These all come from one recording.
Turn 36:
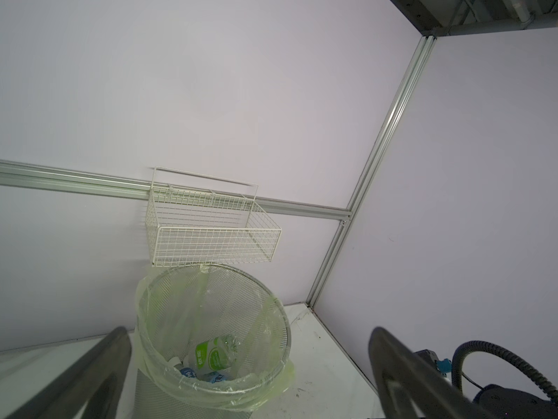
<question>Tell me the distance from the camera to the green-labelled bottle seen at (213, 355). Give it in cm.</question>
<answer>Around 55.7 cm.</answer>
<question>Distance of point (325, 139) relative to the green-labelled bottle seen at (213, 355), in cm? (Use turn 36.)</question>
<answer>Estimated: 61.4 cm.</answer>
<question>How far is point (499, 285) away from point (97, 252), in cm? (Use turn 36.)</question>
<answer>It's about 93.3 cm.</answer>
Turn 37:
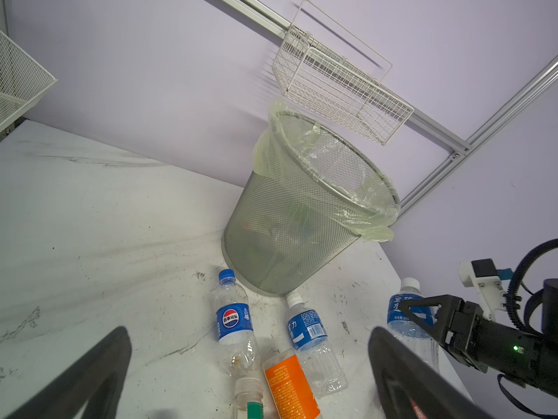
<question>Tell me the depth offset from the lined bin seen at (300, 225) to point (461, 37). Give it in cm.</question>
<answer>Point (461, 37) is 22.5 cm farther back.</answer>
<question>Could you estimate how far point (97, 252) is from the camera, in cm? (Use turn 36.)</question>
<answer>49.0 cm from the camera.</answer>
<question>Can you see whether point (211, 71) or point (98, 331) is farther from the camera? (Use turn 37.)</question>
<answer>It's point (211, 71).</answer>
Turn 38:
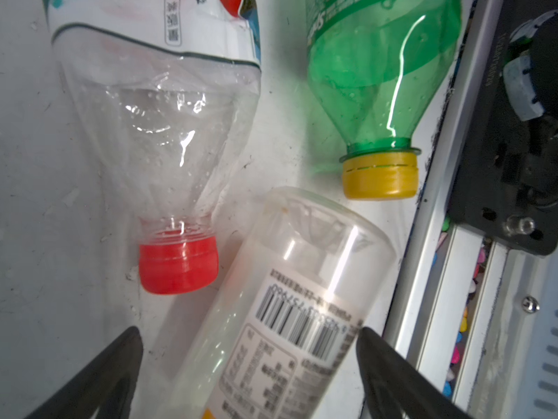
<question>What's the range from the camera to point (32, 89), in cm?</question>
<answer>Depth: 10.3 cm.</answer>
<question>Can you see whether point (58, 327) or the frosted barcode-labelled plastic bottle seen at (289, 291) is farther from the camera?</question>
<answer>Point (58, 327) is further away.</answer>
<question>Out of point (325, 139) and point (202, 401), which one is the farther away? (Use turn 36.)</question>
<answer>Point (325, 139), I'd say.</answer>
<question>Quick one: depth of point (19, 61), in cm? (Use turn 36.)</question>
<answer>The camera is 31.5 cm from point (19, 61).</answer>
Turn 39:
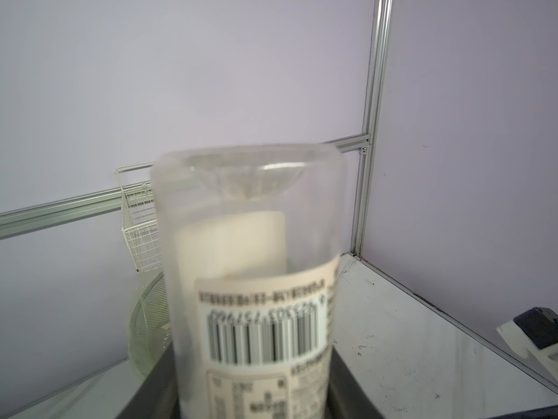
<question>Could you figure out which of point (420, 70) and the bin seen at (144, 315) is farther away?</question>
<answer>Point (420, 70) is deeper.</answer>
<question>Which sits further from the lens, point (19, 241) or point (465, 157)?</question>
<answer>Point (465, 157) sits farther back.</answer>
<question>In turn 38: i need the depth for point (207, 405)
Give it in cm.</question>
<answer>It's 7.4 cm away.</answer>
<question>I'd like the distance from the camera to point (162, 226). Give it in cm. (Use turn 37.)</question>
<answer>It's roughly 47.7 cm from the lens.</answer>
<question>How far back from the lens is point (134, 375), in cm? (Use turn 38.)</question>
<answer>That's 8.4 cm.</answer>
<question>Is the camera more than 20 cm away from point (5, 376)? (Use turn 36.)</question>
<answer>yes</answer>
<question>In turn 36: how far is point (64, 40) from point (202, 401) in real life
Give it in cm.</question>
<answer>My estimate is 53.7 cm.</answer>
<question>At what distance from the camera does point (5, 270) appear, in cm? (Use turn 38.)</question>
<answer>Around 10.0 cm.</answer>
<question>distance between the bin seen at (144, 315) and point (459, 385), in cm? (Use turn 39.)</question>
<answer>Straight line: 62.4 cm.</answer>
